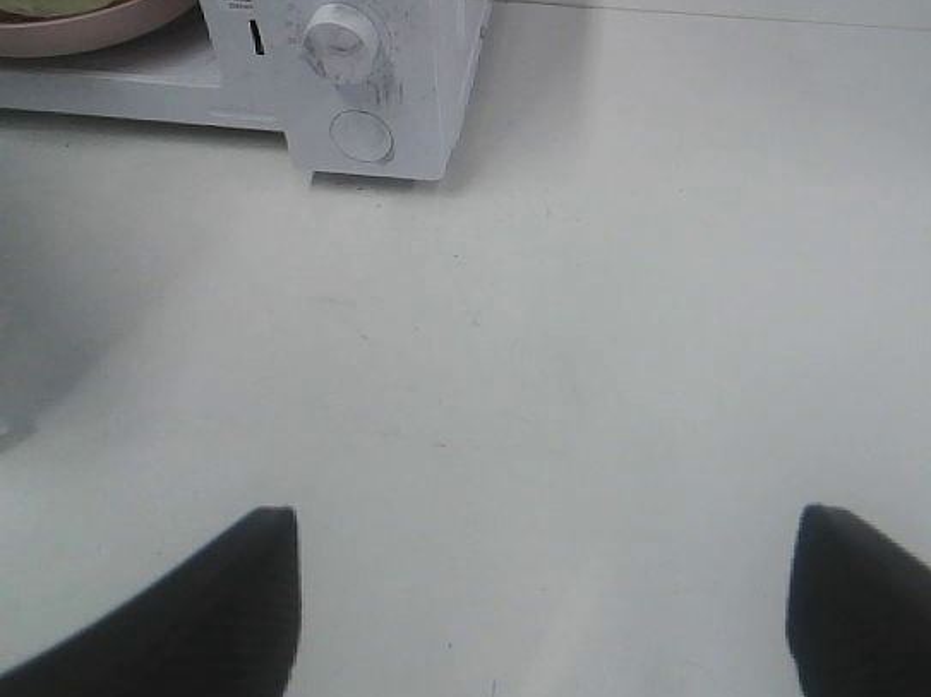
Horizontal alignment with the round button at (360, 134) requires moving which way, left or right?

For alignment with the round button at (360, 134), the direction of travel is left.

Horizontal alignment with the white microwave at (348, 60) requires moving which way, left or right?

For alignment with the white microwave at (348, 60), the direction of travel is left.

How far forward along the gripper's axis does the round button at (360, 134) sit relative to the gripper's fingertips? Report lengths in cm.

Only counting the approach direction, the round button at (360, 134) is forward of the fingertip plane by 40.9 cm.

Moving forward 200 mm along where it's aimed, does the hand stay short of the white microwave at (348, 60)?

Yes.

